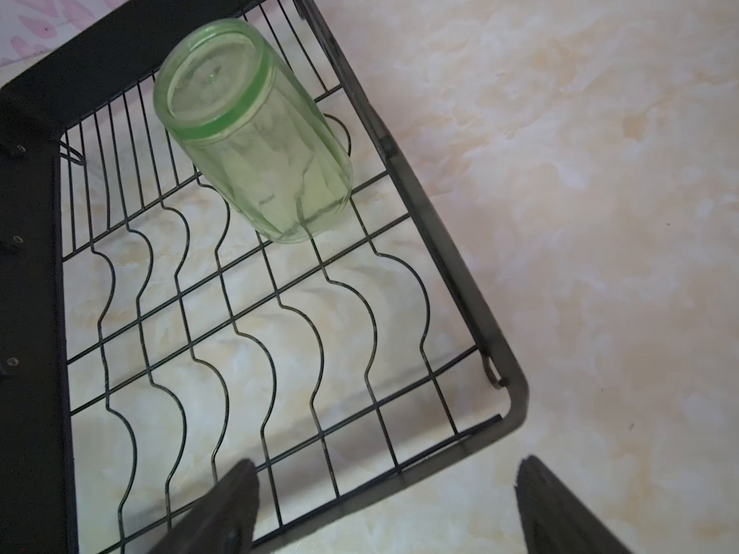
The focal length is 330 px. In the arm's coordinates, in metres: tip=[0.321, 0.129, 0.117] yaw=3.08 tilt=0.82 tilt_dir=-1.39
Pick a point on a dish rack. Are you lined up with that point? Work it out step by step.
Dish rack: pixel (362, 305)
Going straight down, the gripper lands at: (429, 444)
Offset right in the picture ≈ -0.041 m
Offset up in the picture ≈ 0.080 m
Picture right, in the arm's axes = (cos(yaw), sin(yaw)) = (cos(3.08), sin(3.08)) = (-0.998, 0.062)
Picture up, in the arm's axes = (-sin(yaw), cos(yaw)) = (-0.062, -0.998)
Move = offset right · picture right + offset up · picture up = -0.041 · (-0.998, 0.062) + 0.080 · (-0.062, -0.998) = (0.036, -0.082) m
Goal = tip + move = (0.321, 0.129) + (0.036, -0.082) = (0.357, 0.047) m
Length of the move = √(0.036² + (-0.082)²) = 0.090 m
Lined up (within 0.02 m)? 0.090 ≥ 0.02, so no
